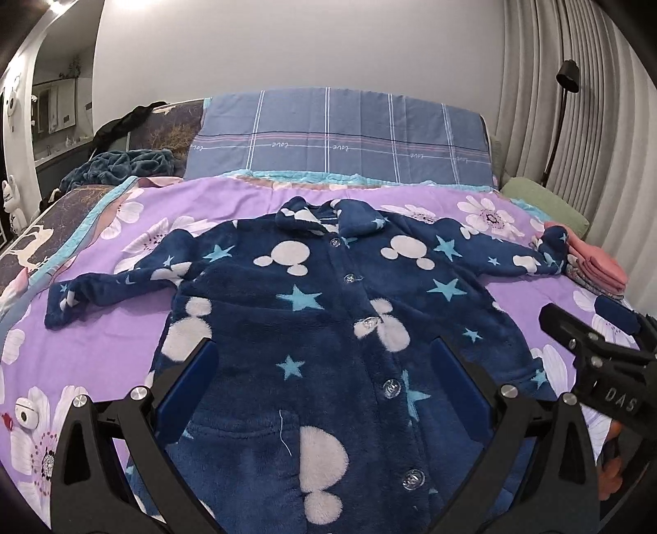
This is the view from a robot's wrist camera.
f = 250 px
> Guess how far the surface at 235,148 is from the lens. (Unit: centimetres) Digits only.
91.7
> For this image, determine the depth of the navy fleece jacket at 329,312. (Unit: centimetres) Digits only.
28.2
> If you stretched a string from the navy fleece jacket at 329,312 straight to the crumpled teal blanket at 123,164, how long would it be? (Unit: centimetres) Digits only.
111.4
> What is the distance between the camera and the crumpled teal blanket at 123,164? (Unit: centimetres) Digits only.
76.8
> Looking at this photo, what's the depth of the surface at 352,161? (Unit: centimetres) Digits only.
99.1
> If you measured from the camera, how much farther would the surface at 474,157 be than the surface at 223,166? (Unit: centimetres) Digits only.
16.1
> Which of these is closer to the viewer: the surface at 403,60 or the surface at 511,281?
surface at 511,281
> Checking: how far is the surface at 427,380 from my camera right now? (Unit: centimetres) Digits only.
21.2
